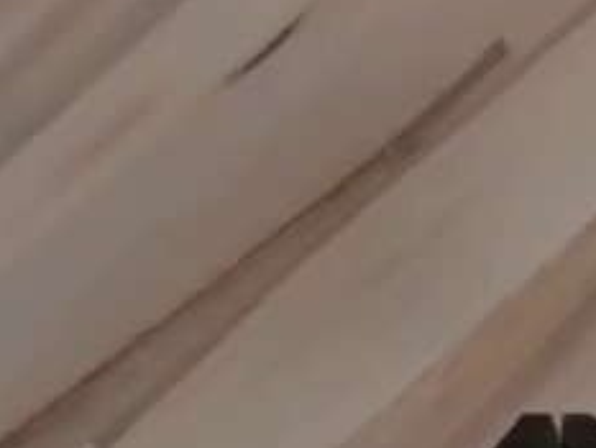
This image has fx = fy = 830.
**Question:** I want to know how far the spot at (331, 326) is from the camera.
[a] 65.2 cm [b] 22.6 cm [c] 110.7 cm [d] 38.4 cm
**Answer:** b

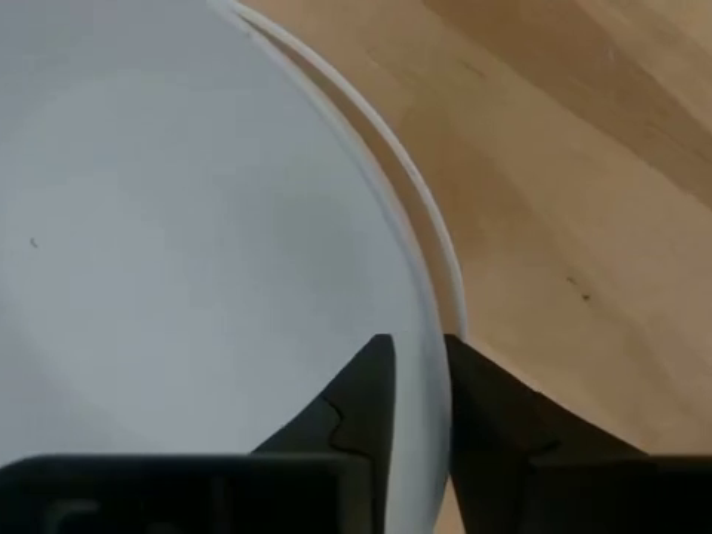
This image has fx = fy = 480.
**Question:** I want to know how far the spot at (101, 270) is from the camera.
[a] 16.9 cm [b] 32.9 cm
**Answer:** a

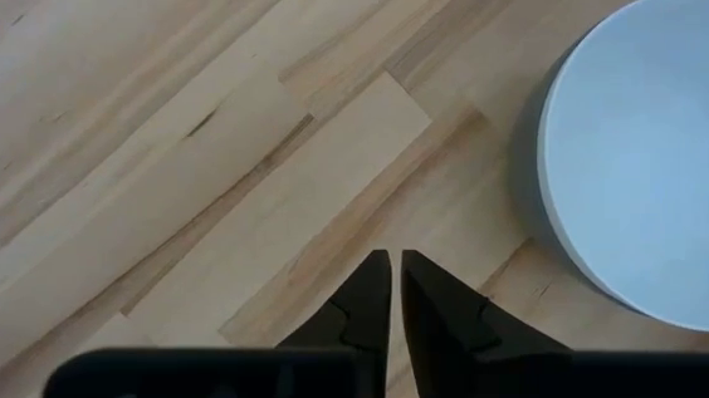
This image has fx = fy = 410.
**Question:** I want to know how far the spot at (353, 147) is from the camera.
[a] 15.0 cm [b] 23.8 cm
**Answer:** b

